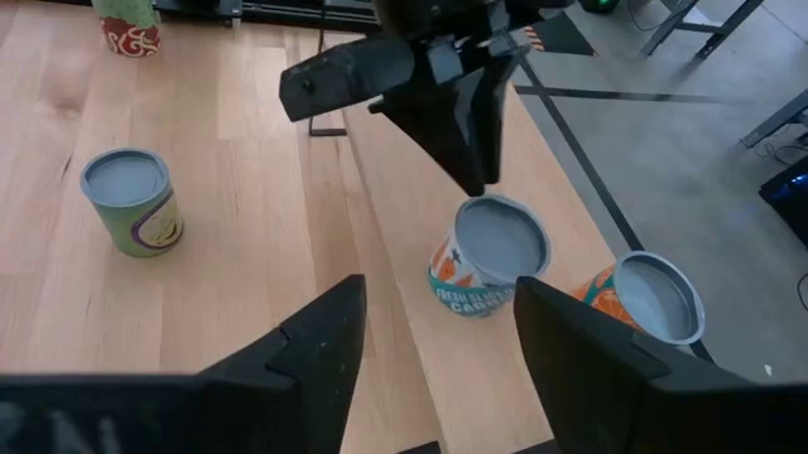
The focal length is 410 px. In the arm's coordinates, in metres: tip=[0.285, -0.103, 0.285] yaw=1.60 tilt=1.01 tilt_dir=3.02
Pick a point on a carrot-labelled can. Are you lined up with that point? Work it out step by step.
Carrot-labelled can: pixel (484, 273)
Spot straight below the gripper: (330, 450)
Gap right in the image ≈ 0.062 m
Gap up in the image ≈ 0.069 m
Image right, in the arm's axes = (cos(yaw), sin(yaw)) = (cos(1.60), sin(1.60)) = (-0.029, 1.000)
Image up, in the arm's axes = (-sin(yaw), cos(yaw)) = (-1.000, -0.029)
Move = gap right · image right + gap up · image up = 0.062 · (-0.029, 1.000) + 0.069 · (-1.000, -0.029) = (-0.071, 0.060) m
Goal = tip + move = (0.285, -0.103) + (-0.071, 0.060) = (0.214, -0.043) m
Distance to move = √((-0.071)² + 0.060²) = 0.093 m
Lined up (within 0.02 m)? 0.093 ≥ 0.02, so no
